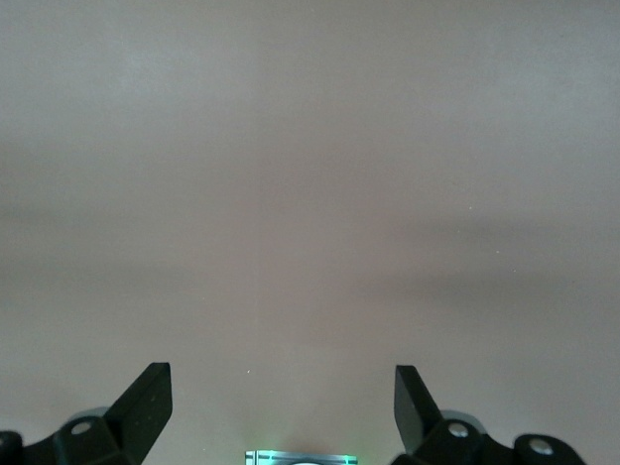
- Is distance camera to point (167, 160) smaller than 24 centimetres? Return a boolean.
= false
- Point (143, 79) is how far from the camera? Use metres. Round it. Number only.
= 0.51
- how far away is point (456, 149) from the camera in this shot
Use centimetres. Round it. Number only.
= 52
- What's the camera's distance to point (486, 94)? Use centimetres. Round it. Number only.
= 50
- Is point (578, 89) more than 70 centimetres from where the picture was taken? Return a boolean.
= false
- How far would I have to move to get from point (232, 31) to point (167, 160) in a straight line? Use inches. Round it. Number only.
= 8
